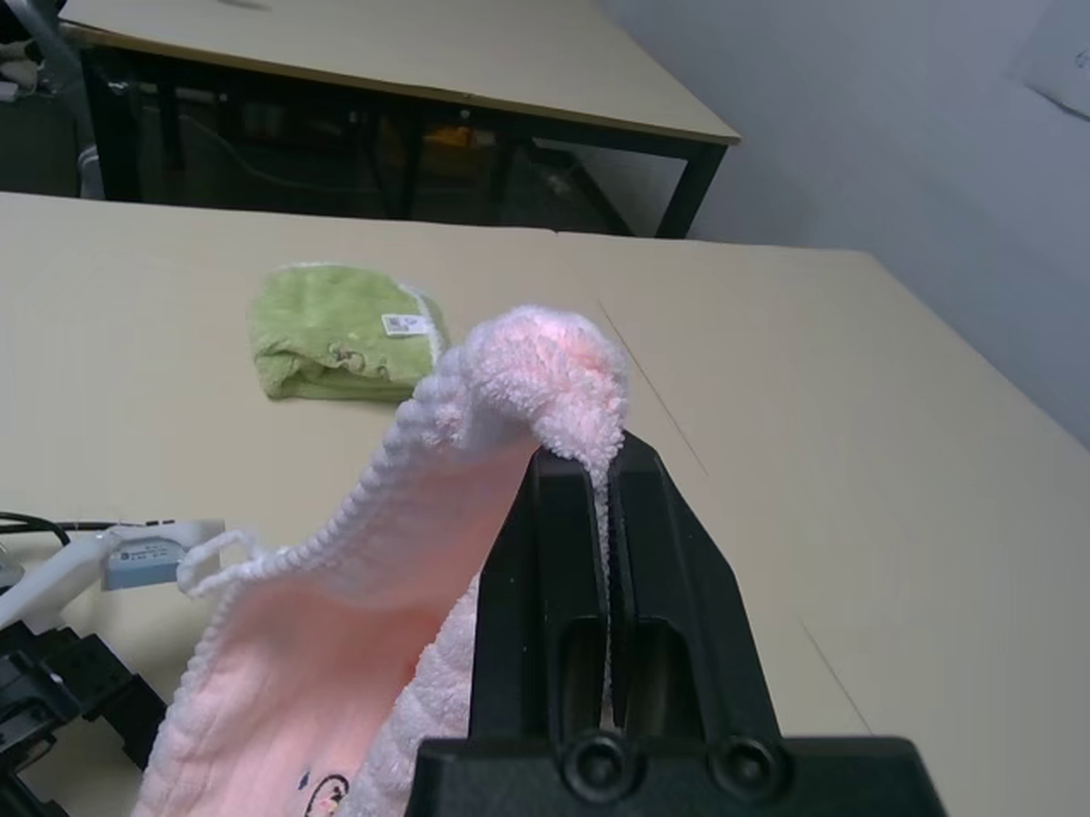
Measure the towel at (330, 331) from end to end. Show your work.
True span ≈ 14.6 cm
Edges: (250, 329), (443, 335)
Span in the image = √((443 − 250)² + (335 − 329)²) = 193 px
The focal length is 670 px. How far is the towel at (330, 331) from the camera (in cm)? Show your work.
Depth = focal length × true span ÷ span in the image = 670 × 14.6 ÷ 193 = 50.7 cm
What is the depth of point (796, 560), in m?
0.53
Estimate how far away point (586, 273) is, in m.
0.77
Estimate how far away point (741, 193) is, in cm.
167.7
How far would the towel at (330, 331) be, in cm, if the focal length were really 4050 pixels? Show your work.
Depth = focal length × true span ÷ span in the image = 4050 × 14.6 ÷ 193 = 306.4 cm
